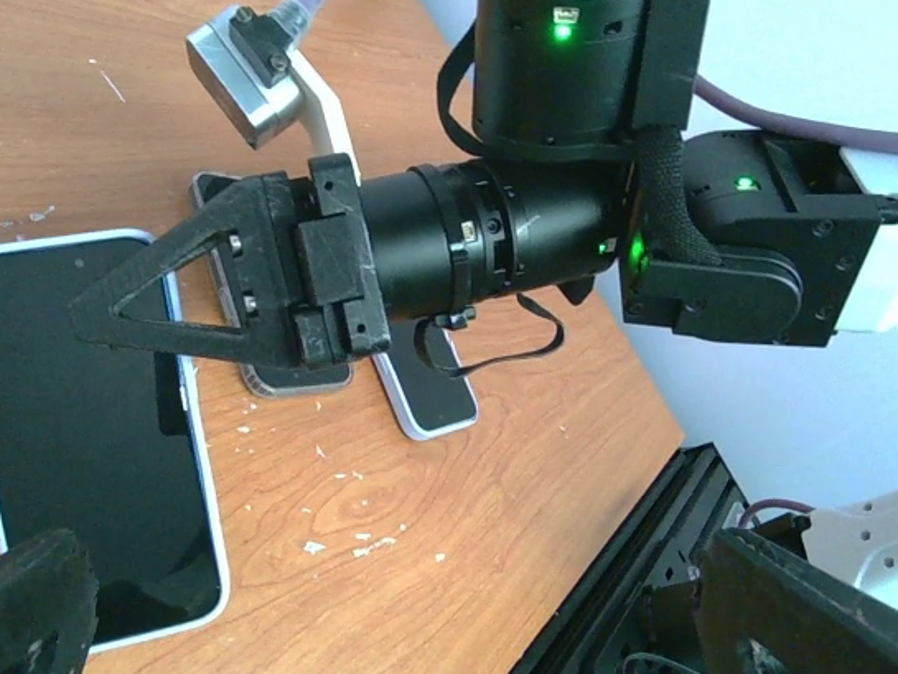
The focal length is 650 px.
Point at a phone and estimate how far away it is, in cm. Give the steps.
Location: (88, 430)
Opposite edges: (47, 239), (136, 642)
Size in pixels = sqrt((136 - 47)^2 + (642 - 239)^2) = 413 px
Actual size: about 14.9 cm
Depth = focal length * actual size / size in pixels = 650 * 14.9 / 413 = 23.5 cm
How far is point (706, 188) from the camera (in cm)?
22.6
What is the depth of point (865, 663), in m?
0.06
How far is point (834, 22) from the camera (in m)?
0.59
